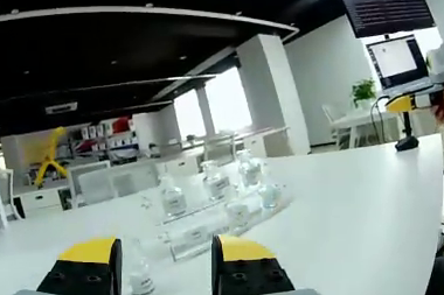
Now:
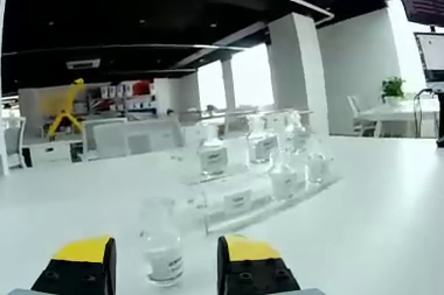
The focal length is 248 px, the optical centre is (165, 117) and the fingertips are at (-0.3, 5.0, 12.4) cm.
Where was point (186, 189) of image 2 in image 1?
[154, 228]
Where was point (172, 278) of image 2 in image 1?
[146, 293]
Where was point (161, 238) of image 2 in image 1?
[134, 267]
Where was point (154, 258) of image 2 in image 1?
[132, 279]
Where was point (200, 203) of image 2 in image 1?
[166, 239]
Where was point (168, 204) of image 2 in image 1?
[137, 242]
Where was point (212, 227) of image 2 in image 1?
[178, 256]
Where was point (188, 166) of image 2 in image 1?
[155, 210]
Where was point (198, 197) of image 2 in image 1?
[163, 235]
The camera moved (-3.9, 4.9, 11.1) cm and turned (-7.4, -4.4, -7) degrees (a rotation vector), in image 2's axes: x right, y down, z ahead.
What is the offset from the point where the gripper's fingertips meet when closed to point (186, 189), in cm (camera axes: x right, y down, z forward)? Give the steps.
Same point in image 1: (154, 228)
Lens distortion: too large to triangulate
Depth ~ 37.1 cm
Right of the camera ~ 3.2 cm
Down from the camera ~ 11.2 cm
From the fingertips = (right, down, depth) - fingertips = (3.2, 11.2, 37.1) - (-0.3, 5.0, 12.4) = (3.5, 6.2, 24.7) cm
Between the fingers? no
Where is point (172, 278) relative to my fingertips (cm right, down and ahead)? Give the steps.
Same point in image 1: (146, 293)
Lens distortion: too large to triangulate
Depth ~ 21.4 cm
Right of the camera ~ 0.7 cm
Down from the camera ~ 16.5 cm
From the fingertips = (right, down, depth) - fingertips = (0.7, 16.5, 21.4) - (-0.3, 5.0, 12.4) = (1.0, 11.5, 9.0) cm
Between the fingers? no
